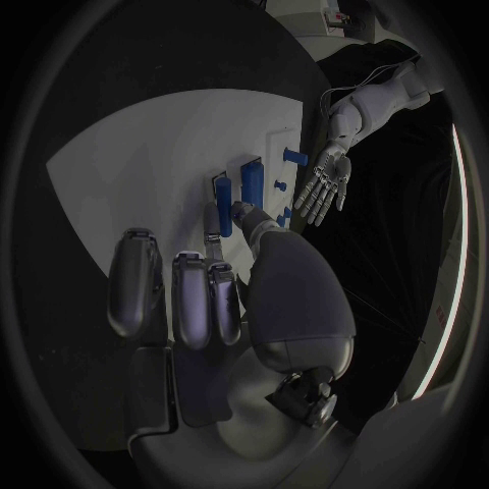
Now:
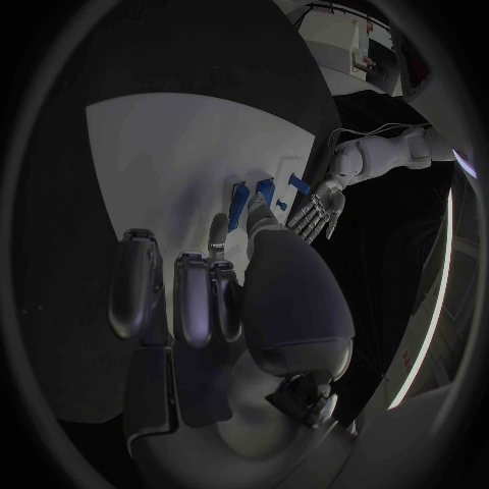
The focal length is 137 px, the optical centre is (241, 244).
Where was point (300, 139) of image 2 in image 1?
[285, 108]
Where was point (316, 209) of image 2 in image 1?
[321, 182]
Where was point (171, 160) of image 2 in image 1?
[138, 174]
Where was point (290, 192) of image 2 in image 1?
[289, 169]
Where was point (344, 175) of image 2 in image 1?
[344, 136]
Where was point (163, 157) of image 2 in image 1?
[129, 174]
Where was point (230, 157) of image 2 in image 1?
[205, 149]
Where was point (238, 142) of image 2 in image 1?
[211, 130]
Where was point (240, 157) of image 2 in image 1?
[218, 145]
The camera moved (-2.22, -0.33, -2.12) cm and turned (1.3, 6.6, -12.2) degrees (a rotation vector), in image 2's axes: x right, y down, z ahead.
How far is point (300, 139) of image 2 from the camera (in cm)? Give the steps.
In image 1: (285, 108)
Lens distortion: too large to triangulate
Depth by eye ≈ 24.1 cm
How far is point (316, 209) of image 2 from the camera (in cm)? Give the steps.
In image 1: (321, 182)
Lens distortion: too large to triangulate
Depth by eye ≈ 38.3 cm
